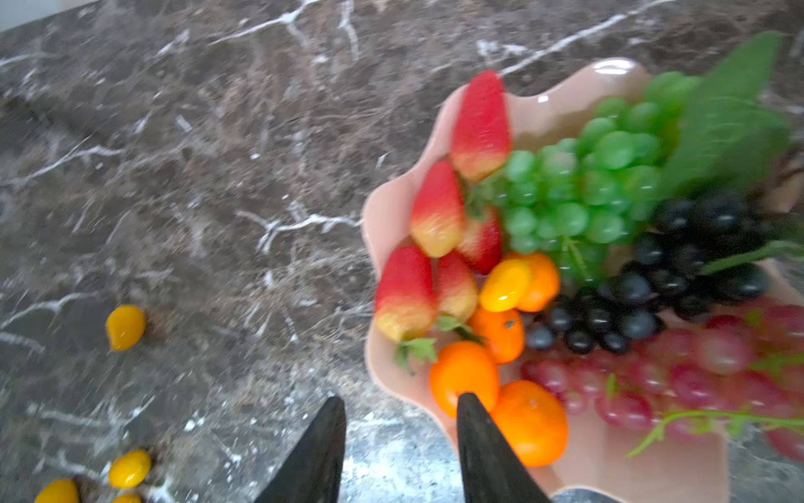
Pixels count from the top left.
Tell me whether the yellow oval fruit at (505, 285) sits left of the fingers.
Options: Yes | No
=> No
Which way should I jog the tool to line it up with the pale pink fruit bowl at (382, 213), left or right?
Options: right | left
=> left
What is the vertical displacement of the pale pink fruit bowl at (382, 213) from the gripper axis in the end effector's frame?
Options: 2 cm down | 2 cm up
=> 2 cm up
How far into the scene is the yellow oval fruit at (505, 285), counting from the camera?
Options: 6 cm | 10 cm | 18 cm
=> 18 cm
